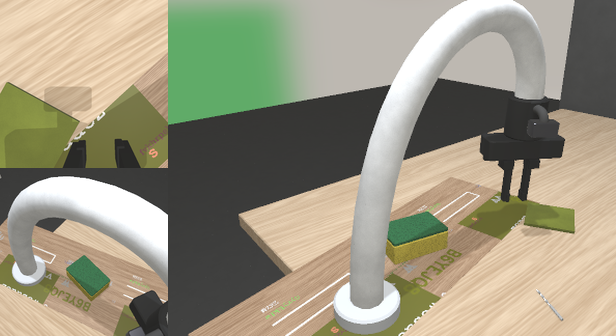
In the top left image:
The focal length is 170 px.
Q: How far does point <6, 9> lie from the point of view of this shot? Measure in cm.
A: 18.9
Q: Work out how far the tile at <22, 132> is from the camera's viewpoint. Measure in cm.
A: 18.6
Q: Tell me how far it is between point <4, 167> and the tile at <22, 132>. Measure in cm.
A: 4.1
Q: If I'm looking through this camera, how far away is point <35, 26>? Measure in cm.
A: 18.8
